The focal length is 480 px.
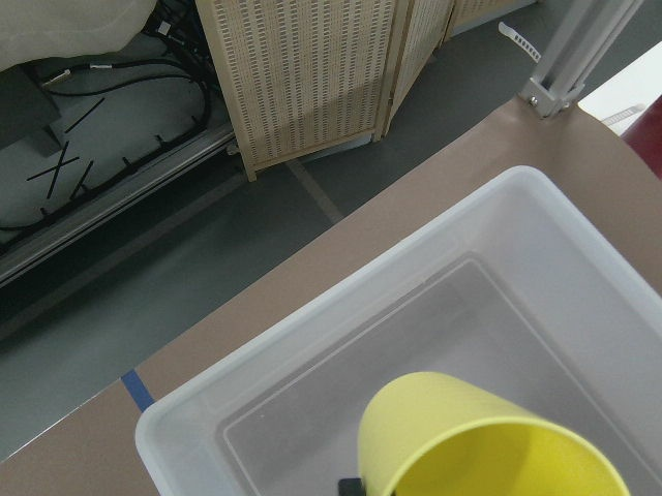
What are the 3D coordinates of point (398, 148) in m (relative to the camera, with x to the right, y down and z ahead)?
(0.194, -0.297, 1.389)

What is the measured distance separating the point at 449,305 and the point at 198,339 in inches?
6.82

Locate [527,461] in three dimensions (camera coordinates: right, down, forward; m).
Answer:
(0.077, 0.083, 0.190)

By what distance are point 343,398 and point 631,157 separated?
0.955 ft

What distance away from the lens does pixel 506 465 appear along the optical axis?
0.20 meters

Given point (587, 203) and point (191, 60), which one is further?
point (191, 60)

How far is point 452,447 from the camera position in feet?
0.67

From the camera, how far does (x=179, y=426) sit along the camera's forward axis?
0.25 meters

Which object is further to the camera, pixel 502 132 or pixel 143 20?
pixel 143 20

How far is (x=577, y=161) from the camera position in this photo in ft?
1.23

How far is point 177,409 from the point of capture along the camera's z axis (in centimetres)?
22.9

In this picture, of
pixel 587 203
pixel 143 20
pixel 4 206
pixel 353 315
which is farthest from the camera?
pixel 4 206

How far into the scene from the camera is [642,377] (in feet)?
0.89

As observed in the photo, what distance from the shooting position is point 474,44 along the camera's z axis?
151.3 cm

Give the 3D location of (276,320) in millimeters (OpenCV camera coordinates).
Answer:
(-38, 48, 329)

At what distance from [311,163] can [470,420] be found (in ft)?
4.12

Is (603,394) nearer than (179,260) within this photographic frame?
Yes

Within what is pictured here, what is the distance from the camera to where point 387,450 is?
154 millimetres

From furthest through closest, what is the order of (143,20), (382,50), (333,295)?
(382,50), (143,20), (333,295)

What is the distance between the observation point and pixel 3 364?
1.14 meters

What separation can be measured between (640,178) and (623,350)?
0.17 m

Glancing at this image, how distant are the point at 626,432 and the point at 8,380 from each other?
4.148ft

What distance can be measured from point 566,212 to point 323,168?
1.14 metres
